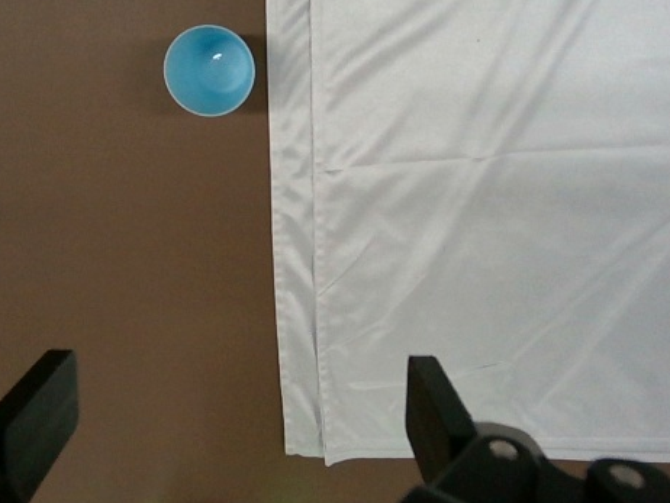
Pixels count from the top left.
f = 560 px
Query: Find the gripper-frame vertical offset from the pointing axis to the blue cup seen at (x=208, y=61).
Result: 13.3cm up
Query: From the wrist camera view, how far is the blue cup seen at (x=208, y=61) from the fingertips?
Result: 42.6cm
